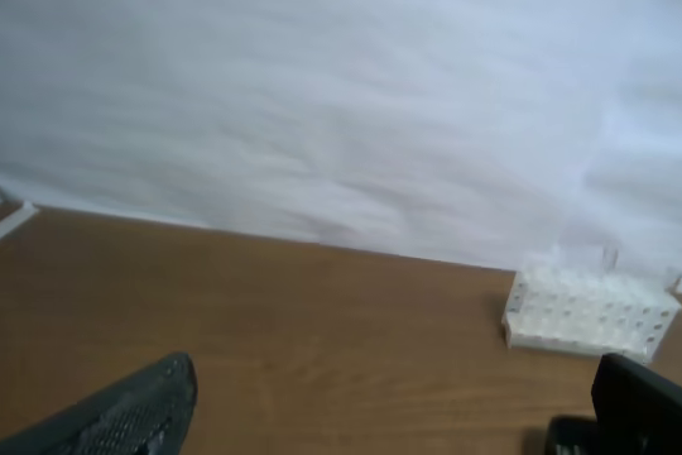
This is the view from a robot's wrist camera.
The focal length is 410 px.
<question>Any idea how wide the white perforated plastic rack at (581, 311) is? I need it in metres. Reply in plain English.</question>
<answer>The real-world width of the white perforated plastic rack at (581, 311) is close to 0.10 m.</answer>
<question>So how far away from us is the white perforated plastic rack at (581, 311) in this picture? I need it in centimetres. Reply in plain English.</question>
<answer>From the lens, the white perforated plastic rack at (581, 311) is about 47 cm away.</answer>
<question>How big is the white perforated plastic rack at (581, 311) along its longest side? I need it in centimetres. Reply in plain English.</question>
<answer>The estimated length of the white perforated plastic rack at (581, 311) is 19 cm.</answer>
